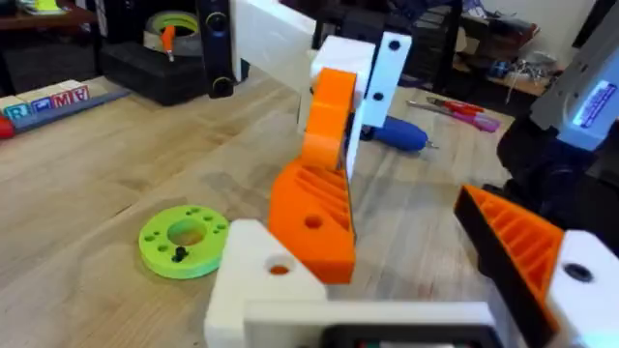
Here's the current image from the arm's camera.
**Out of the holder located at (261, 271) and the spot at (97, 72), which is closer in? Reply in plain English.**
The holder located at (261, 271) is nearer.

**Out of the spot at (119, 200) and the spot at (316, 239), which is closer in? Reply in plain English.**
The spot at (316, 239) is nearer.

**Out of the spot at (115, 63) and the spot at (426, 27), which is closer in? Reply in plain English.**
The spot at (115, 63) is nearer.

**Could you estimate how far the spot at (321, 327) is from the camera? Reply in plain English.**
The spot at (321, 327) sits about 0.086 meters away.

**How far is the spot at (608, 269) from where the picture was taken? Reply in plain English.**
Depth: 0.101 meters.

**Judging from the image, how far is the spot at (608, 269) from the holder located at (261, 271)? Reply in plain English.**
Straight line: 0.100 meters.

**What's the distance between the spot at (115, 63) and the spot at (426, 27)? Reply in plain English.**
roughly 1.428 meters

